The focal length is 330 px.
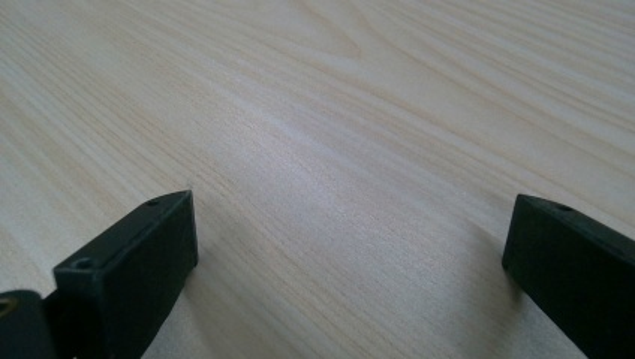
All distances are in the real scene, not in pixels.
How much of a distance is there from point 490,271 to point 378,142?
0.177 ft

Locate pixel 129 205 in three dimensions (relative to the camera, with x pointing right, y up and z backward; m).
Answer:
(-0.061, -0.009, -0.105)

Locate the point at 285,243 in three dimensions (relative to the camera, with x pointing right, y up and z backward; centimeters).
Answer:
(-1.0, -2.0, -10.0)

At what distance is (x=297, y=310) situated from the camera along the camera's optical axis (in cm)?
9.1

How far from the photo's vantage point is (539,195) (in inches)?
4.20

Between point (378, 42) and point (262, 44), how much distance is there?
1.95 inches

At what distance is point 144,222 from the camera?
0.216 feet

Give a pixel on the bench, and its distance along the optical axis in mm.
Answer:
[337, 135], 118 mm

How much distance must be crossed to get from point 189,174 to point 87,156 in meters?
0.04

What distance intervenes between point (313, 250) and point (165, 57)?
0.10m

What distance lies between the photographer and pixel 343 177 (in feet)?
0.36

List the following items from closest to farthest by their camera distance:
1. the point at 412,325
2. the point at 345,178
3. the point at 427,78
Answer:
the point at 412,325 < the point at 345,178 < the point at 427,78

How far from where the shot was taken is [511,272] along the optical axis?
0.09 meters

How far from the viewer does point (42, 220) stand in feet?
0.34

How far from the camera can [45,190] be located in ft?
0.35

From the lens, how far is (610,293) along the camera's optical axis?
0.06 metres

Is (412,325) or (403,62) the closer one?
(412,325)

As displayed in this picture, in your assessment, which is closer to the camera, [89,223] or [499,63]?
[89,223]
